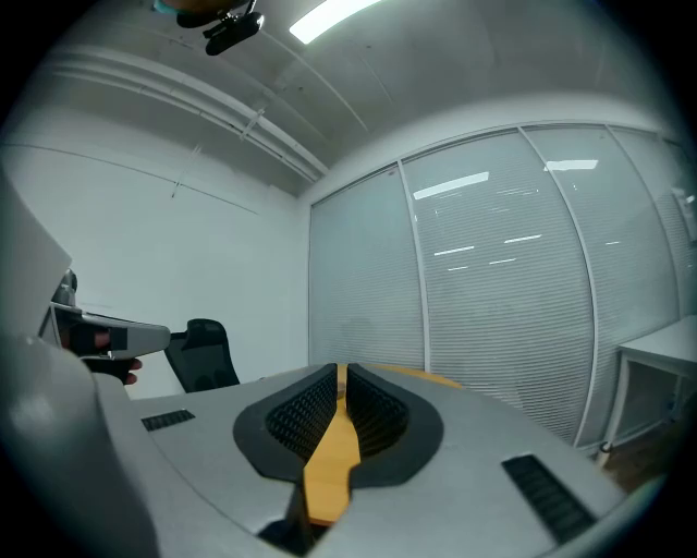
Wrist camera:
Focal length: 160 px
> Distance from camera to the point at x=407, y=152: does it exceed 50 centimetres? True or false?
true
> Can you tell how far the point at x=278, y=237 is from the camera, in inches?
About 63.8 inches.
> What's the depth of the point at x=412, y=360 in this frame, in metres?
Maybe 0.925 metres.
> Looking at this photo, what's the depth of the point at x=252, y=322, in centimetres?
Its depth is about 124.6 centimetres.
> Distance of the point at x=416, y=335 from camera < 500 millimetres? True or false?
false
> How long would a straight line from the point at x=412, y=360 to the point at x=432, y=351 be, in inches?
It comes to 5.7 inches.
